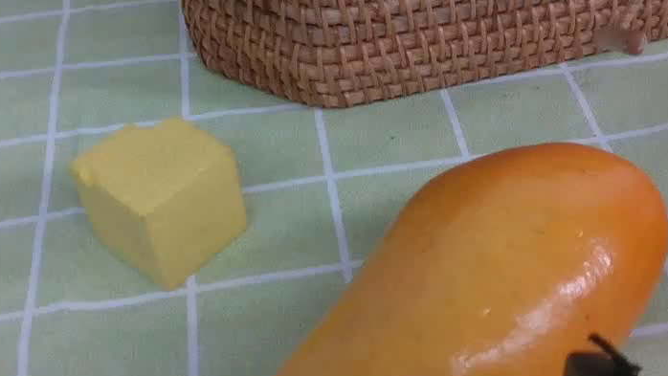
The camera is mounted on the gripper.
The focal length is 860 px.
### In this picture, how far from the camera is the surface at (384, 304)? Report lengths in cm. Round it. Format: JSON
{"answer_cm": 20}

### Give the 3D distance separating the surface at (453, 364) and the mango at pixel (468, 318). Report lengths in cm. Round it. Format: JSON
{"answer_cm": 1}

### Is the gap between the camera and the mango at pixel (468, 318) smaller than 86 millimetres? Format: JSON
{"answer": false}

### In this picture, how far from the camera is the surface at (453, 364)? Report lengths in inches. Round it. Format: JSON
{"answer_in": 7}

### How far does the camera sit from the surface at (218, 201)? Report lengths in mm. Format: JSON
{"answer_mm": 271}

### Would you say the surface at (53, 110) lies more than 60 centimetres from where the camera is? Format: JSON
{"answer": false}

